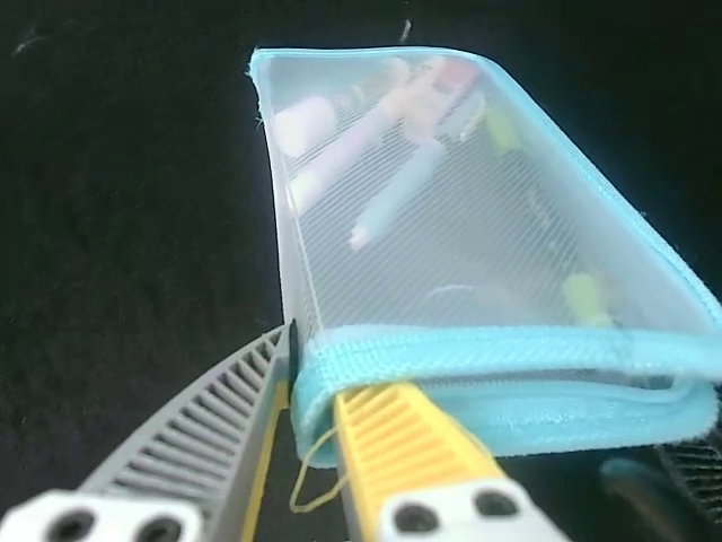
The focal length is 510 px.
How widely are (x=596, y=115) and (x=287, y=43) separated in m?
0.199

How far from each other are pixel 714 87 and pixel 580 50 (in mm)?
84

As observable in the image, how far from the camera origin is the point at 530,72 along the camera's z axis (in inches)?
12.70

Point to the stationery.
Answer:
(385, 146)

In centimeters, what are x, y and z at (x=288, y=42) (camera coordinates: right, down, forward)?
(-4.6, -14.7, 32.7)

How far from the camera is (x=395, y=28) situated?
12.97 inches

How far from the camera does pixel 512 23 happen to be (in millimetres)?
326

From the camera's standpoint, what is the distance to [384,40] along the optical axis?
328mm

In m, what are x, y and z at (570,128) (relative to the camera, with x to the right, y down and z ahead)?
(0.130, -0.089, 0.317)

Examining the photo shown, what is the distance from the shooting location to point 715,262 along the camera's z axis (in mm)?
303

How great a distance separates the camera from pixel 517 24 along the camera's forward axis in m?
0.326

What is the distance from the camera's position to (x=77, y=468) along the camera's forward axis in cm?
32.2

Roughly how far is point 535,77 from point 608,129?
0.055m

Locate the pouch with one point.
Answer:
(452, 260)

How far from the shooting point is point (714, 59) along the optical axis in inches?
12.30
